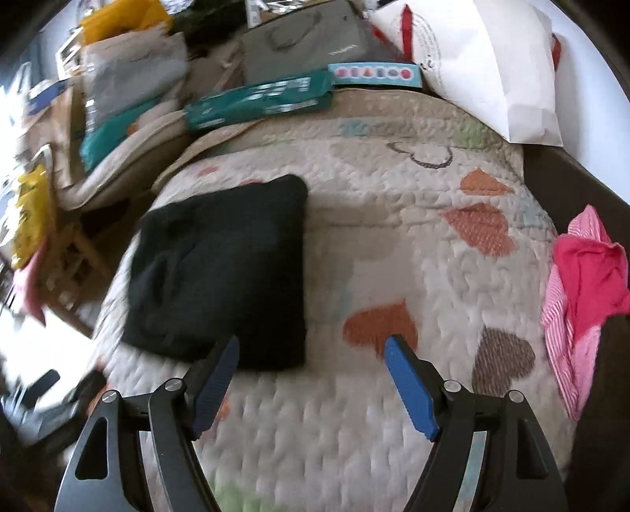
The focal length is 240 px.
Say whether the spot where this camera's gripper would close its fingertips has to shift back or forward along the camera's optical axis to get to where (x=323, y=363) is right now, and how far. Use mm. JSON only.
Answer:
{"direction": "forward", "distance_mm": 55}

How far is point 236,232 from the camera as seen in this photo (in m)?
0.198

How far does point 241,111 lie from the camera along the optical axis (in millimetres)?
394

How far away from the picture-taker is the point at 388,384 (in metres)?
0.167

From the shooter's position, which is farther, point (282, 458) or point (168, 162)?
point (168, 162)

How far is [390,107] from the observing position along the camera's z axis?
1.273 ft

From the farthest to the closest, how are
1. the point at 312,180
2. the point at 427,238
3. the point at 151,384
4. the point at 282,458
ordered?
the point at 312,180 > the point at 427,238 > the point at 151,384 > the point at 282,458

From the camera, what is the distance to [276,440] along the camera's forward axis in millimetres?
147

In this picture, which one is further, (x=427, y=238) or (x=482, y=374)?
(x=427, y=238)

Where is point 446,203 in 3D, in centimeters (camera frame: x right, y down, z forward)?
(16.1, -8.1, 25.0)

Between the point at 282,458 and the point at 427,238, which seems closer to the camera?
the point at 282,458

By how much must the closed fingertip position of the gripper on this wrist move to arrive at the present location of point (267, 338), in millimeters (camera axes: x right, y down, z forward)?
(-30, 7, 22)

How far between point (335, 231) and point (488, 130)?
428mm

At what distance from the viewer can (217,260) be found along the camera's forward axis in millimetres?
182

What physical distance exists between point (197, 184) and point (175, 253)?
0.220 m

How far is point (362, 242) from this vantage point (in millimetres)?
252

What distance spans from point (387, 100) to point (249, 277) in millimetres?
461

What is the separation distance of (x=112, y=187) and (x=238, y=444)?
23.86 inches

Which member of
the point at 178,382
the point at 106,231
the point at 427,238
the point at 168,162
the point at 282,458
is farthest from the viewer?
the point at 106,231

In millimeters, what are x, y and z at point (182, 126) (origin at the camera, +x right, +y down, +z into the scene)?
(-290, -323, 414)

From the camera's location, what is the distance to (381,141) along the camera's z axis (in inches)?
14.76

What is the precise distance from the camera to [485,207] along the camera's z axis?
0.242m

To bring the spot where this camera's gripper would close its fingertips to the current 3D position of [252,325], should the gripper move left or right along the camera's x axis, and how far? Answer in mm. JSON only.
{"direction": "left", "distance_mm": 40}

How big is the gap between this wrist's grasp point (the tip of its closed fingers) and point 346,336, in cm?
7.5

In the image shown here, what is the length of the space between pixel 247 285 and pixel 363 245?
0.135 m

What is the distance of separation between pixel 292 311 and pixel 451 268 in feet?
0.548

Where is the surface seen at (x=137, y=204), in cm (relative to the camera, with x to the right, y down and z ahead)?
(-96.7, -37.1, 105.1)
